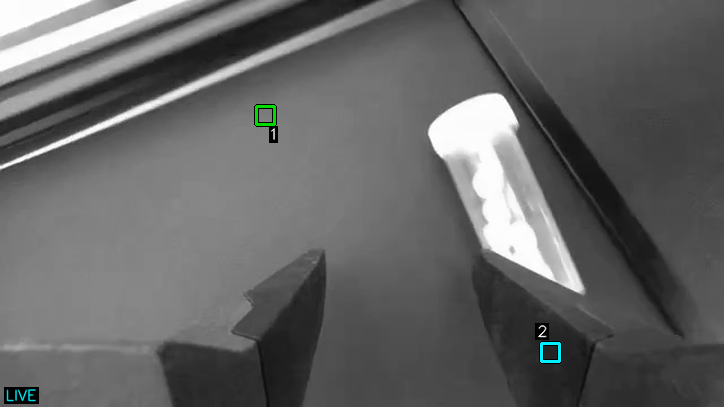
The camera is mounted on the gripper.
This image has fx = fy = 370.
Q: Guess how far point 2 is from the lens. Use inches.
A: 2.7 in.
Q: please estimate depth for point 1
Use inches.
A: 5.4 in.
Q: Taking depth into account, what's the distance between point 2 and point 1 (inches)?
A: 4.6 in.
